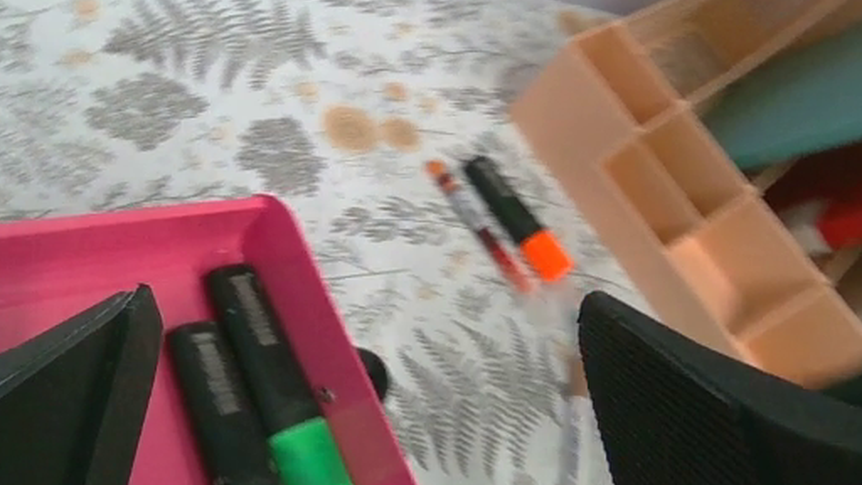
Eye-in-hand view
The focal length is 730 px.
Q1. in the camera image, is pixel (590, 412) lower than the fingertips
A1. Yes.

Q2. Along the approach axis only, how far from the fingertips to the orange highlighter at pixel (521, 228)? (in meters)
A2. 0.242 m.

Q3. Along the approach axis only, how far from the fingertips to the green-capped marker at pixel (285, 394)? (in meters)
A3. 0.043 m.

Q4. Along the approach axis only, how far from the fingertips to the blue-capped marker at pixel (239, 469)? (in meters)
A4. 0.012 m.

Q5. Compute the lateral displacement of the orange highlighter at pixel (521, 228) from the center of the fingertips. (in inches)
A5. 4.2 in to the right.

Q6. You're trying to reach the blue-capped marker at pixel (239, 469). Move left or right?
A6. Left.

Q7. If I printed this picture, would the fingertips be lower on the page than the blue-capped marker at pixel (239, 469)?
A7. No.

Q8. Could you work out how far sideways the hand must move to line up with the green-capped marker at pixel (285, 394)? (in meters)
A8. 0.033 m to the left.

